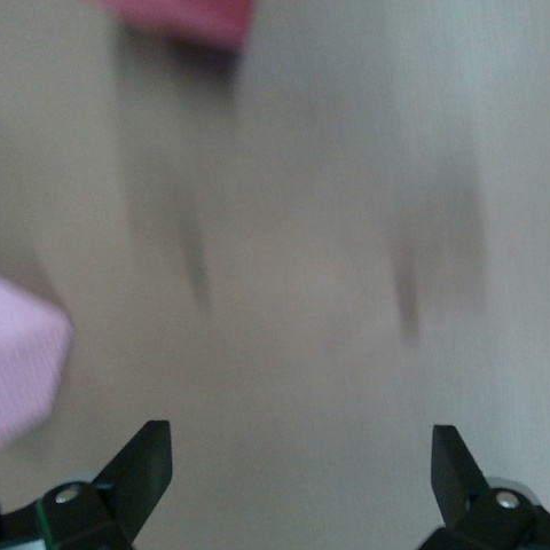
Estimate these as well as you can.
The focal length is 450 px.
<question>Would light from a torch held at the pink block seen at (x=210, y=22) have to travel left or right across the picture to reach the purple block seen at (x=14, y=335)?
A. right B. left</question>
<answer>B.</answer>
<question>If a scanner bar swept this photo starting at its right side, which would it pass over later, the pink block seen at (x=210, y=22) or the purple block seen at (x=14, y=335)?
A. the purple block B. the pink block</question>
<answer>A.</answer>
